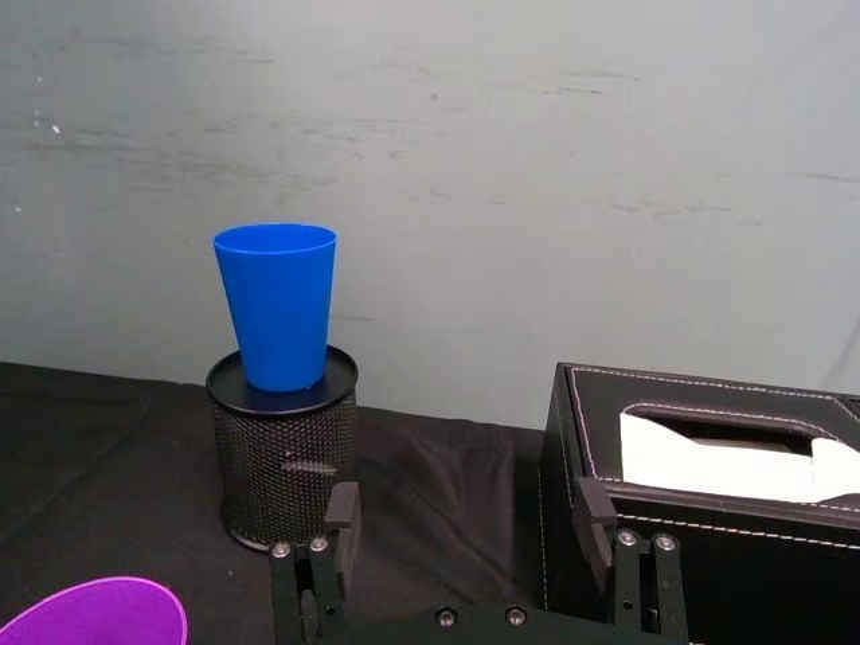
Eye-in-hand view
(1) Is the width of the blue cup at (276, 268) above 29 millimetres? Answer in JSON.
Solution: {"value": true}
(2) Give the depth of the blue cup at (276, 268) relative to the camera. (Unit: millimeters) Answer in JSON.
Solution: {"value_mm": 253}
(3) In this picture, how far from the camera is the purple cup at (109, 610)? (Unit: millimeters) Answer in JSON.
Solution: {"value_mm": 193}
